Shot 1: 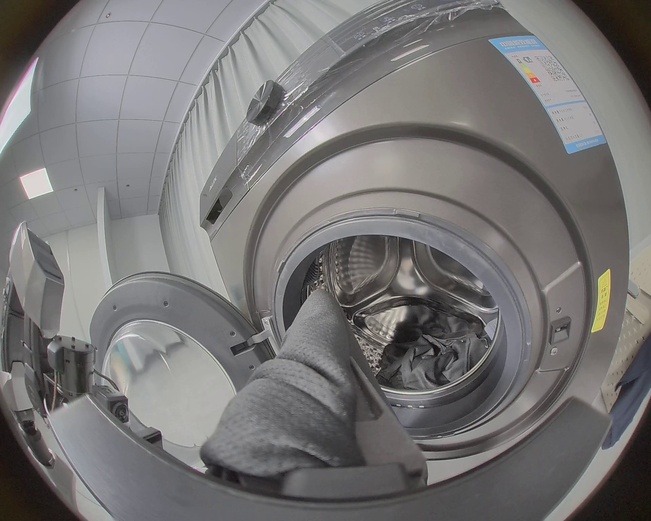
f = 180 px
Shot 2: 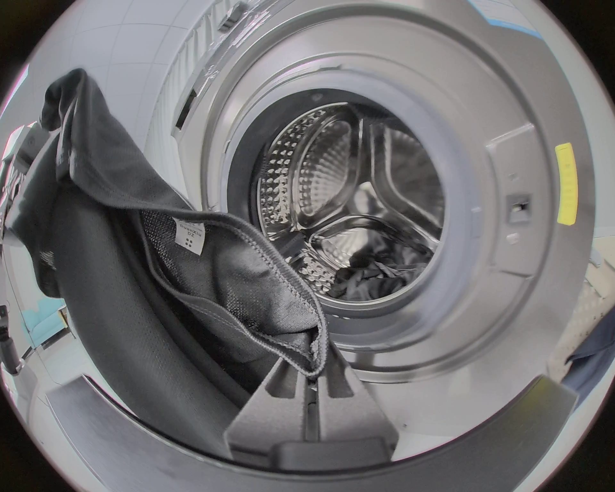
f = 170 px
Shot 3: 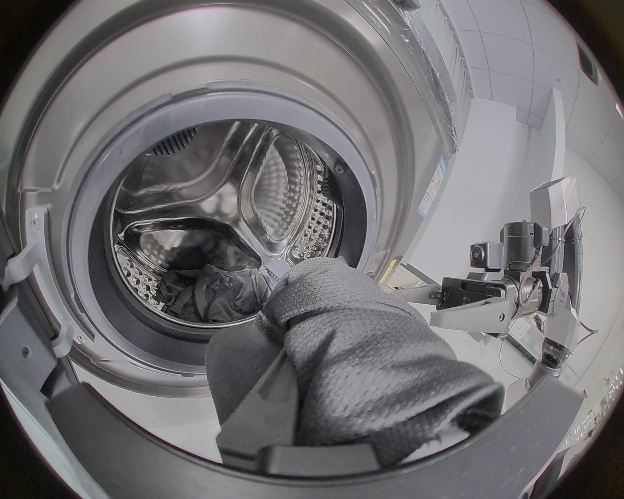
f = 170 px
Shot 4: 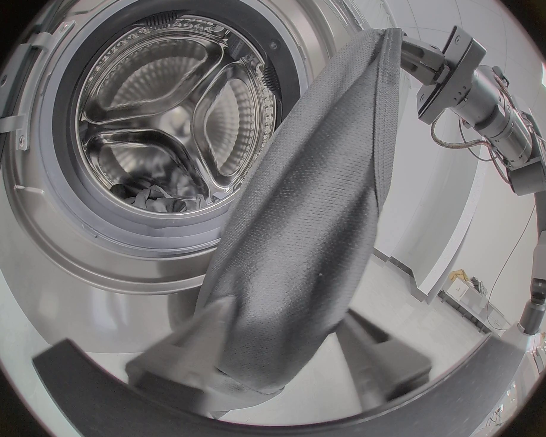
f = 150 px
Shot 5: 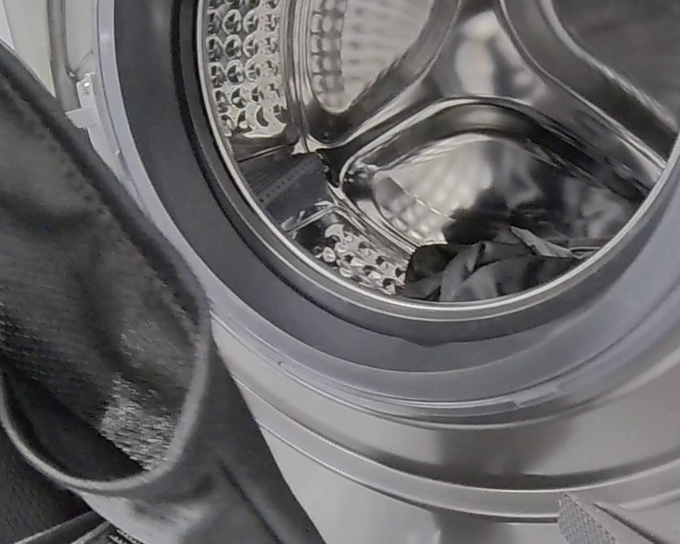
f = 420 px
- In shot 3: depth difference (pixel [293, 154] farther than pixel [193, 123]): 34.3 cm
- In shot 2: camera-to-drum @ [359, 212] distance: 41.6 cm
